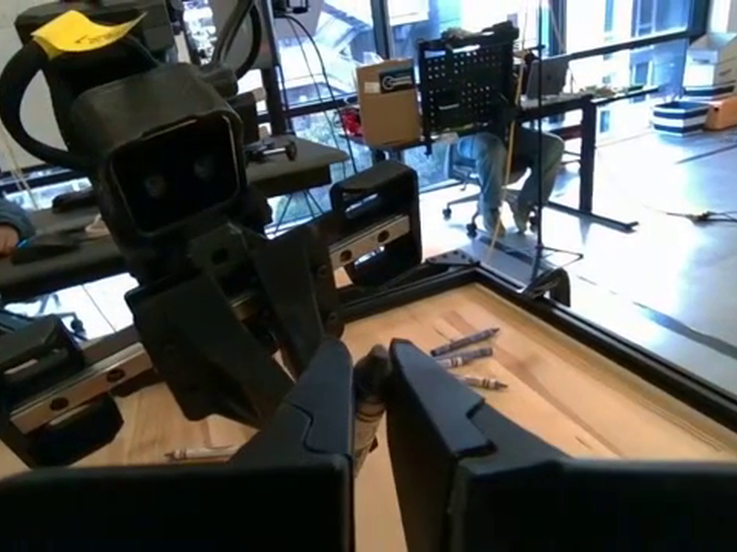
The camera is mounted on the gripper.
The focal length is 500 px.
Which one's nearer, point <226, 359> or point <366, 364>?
point <366, 364>
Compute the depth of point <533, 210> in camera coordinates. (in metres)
3.04
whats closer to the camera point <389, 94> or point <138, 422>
point <138, 422>
